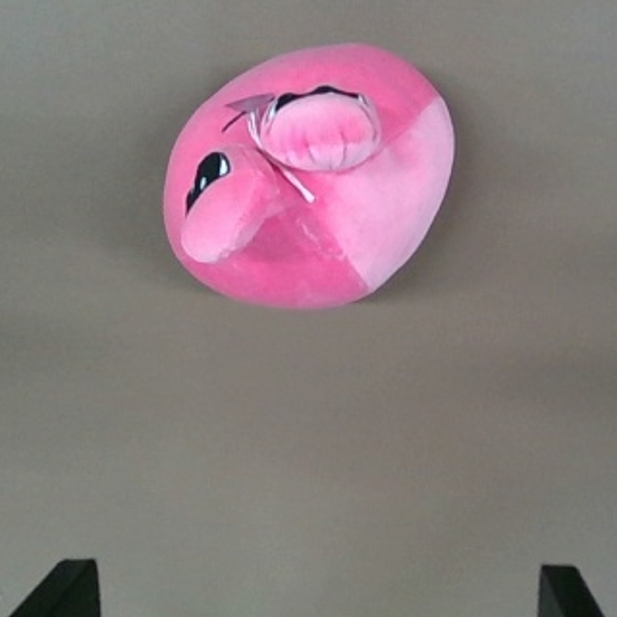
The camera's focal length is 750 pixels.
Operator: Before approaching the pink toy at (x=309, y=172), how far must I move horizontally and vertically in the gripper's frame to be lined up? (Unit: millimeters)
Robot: 21 left and 104 up
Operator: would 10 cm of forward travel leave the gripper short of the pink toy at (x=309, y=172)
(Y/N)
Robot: Y
